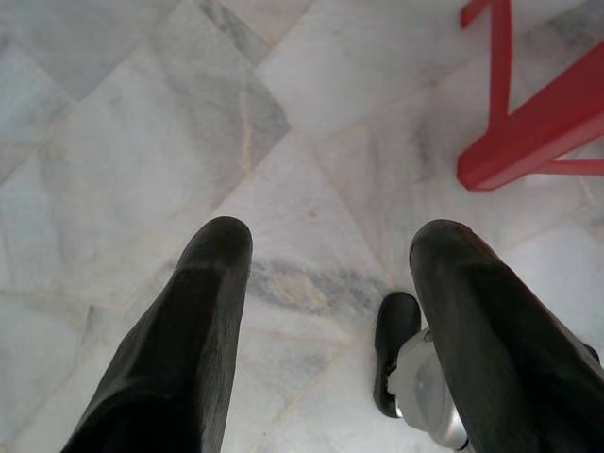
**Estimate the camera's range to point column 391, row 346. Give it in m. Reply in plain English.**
From where the picture was taken, point column 391, row 346 is about 0.594 meters away.

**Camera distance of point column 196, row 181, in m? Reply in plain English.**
Point column 196, row 181 is at a depth of 0.678 meters.

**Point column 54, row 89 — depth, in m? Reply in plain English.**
Point column 54, row 89 has a depth from the camera of 0.720 meters.

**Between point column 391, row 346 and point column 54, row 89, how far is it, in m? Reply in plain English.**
The direct distance between point column 54, row 89 and point column 391, row 346 works out to 0.765 meters.

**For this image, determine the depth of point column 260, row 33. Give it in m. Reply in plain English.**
Point column 260, row 33 is at a depth of 0.697 meters.

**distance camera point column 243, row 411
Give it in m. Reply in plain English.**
The camera sees point column 243, row 411 at a depth of 0.637 meters.

